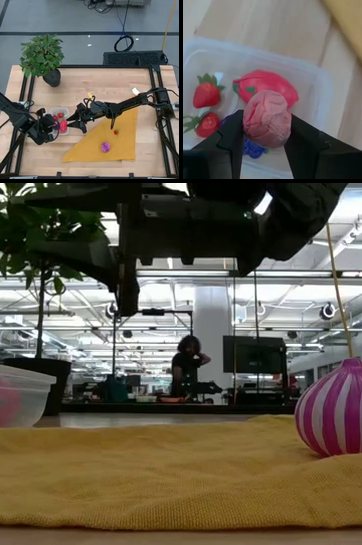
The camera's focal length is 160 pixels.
Check if pixel (329, 11) is closer to camera than the red-pink fruit seen at (268, 82).
=> nope
If you measured from the camera, would the pink wrinkled toy ball seen at (267, 118) or pixel (205, 64) be closer?
=> the pink wrinkled toy ball seen at (267, 118)
The red-pink fruit seen at (268, 82) from pixel (244, 24), distance, in centimeters?
=> 12.2 cm
